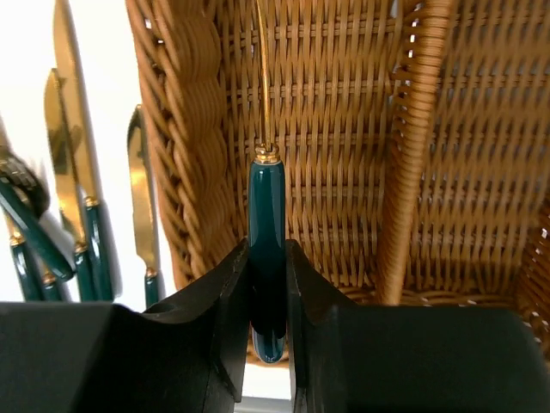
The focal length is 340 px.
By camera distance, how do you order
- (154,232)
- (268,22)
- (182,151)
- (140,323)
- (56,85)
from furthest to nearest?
(154,232) → (56,85) → (268,22) → (182,151) → (140,323)

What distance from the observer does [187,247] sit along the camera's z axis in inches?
6.08

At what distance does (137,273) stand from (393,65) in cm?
20.9

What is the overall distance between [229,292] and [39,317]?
0.054 meters

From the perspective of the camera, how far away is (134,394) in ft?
0.127

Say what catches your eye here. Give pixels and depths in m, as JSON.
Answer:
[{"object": "wicker divider", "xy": [412, 146], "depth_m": 0.136}]

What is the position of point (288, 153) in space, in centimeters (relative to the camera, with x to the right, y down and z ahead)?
(0.3, -2.7, 18.1)

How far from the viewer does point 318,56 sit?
15.8 cm

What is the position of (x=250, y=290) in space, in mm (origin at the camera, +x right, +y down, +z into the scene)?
(-11, 30, 117)

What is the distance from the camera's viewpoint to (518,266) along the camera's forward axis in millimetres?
194

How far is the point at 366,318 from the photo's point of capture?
3.3 centimetres

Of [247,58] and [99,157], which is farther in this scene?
[99,157]

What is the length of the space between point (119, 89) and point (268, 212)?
132 mm

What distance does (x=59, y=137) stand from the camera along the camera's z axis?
19.9 centimetres

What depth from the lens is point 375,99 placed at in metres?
0.167

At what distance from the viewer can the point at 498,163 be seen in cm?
17.2

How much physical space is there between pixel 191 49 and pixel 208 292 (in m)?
0.098

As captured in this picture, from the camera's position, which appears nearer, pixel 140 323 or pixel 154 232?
pixel 140 323
